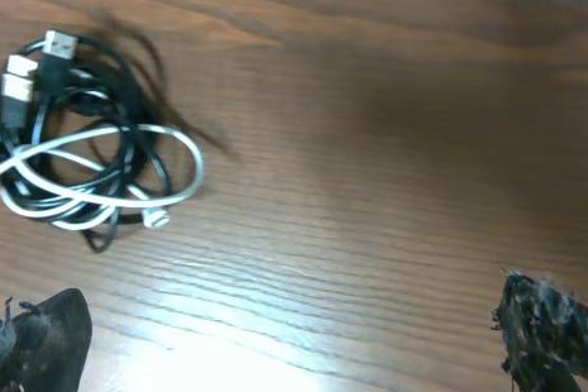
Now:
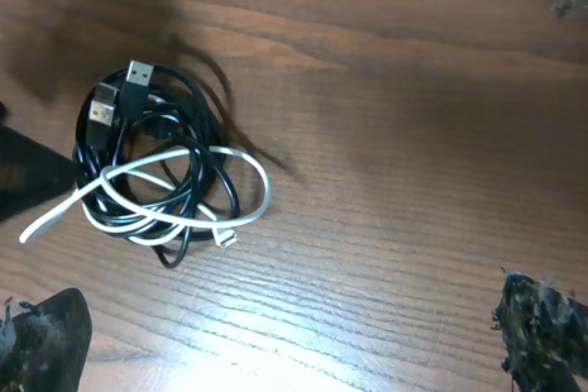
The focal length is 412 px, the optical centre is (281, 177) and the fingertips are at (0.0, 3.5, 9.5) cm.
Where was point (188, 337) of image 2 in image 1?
[121, 323]
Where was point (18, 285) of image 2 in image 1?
out of view
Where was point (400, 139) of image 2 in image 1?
[336, 118]
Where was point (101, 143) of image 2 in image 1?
[19, 121]
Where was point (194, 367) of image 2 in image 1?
[128, 354]
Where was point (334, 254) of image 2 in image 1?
[270, 234]
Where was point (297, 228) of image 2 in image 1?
[232, 208]
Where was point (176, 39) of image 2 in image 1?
[103, 10]
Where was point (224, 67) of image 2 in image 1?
[155, 42]
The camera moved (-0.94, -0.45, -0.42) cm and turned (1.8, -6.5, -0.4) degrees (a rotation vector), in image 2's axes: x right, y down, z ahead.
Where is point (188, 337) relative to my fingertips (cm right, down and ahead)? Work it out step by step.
In image 1: (121, 323)
Lens distortion: small
Corrected for the turn = (121, 323) rotated by (-1.8, 6.5, 0.4) degrees = (170, 331)
Disparity in x = 170 - 188 = -18 px
Pixels from centre = 170 - 281 = -111 px
Depth = (focal length × move right - pixels from centre × move ahead) / disparity = (412 × (-0.94) - (-111) × (-0.42)) / (-18) = (-387.28 - 46.62) / (-18) = -433.9 / (-18) = 24.1 cm
Right of the camera = (x - centre x) × depth / focal length = (188 - 281) × 24.1 / 412 = -5.4 cm
Down from the camera = (y - centre y) × depth / focal length = (337 - 177) × 24.1 / 412 = 9.4 cm
From the fingertips = (right, down, depth) - fingertips = (-5.4, 9.4, 24.1) - (0.0, 3.5, 9.5) = (-5.4, 5.9, 14.6) cm
Is that point where the fingertips would close? no
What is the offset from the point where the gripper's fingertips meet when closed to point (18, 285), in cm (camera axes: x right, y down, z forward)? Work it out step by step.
In image 1: out of view, so can't triangulate
Depth ≈ 26.4 cm
Right of the camera ≈ -17.1 cm
Down from the camera ≈ 7.0 cm
From the fingertips = (right, down, depth) - fingertips = (-17.1, 7.0, 26.4) - (0.0, 3.5, 9.5) = (-17.1, 3.5, 16.9) cm
Is that point where the fingertips would close? no
